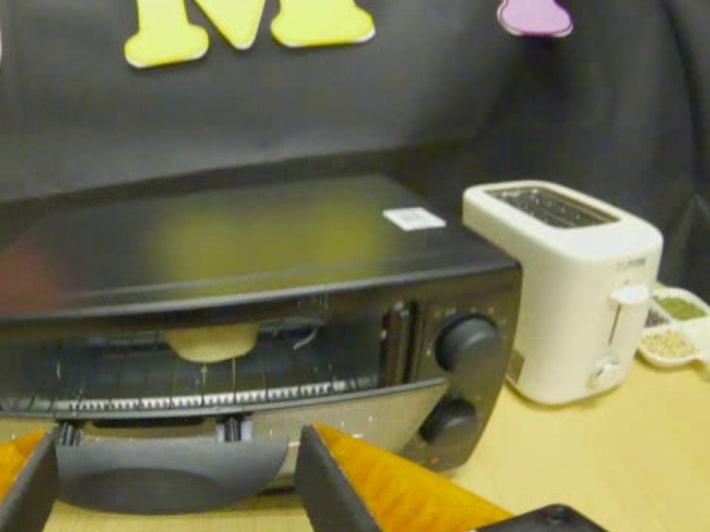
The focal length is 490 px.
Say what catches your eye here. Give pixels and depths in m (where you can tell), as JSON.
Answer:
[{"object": "small white divided dish", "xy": [686, 325]}, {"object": "white pop-up toaster", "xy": [568, 289], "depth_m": 0.356}, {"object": "black toaster oven", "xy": [224, 265], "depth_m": 0.250}, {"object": "dark handle", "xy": [165, 480]}]

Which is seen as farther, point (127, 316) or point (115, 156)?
point (115, 156)

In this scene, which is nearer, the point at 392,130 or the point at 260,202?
the point at 260,202

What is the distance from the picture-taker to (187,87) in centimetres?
56.0

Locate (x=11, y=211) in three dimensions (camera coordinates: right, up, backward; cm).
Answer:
(-44.1, 8.5, -52.0)

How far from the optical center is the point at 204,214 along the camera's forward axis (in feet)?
1.122

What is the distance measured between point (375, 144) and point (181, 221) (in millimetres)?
383

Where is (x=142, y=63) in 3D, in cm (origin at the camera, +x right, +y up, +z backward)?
(-25.1, 30.3, -53.5)

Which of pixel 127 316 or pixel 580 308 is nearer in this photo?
pixel 127 316

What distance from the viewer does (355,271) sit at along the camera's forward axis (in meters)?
0.240

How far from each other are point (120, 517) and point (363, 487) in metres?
0.257

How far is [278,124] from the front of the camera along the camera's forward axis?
23.74 inches

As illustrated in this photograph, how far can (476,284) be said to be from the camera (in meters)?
0.245

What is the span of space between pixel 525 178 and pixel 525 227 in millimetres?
400

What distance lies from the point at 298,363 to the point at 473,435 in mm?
167

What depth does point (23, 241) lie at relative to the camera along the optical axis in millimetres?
294

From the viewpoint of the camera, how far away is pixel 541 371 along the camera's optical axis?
39.4 cm

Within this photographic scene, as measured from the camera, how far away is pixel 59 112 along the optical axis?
0.514m
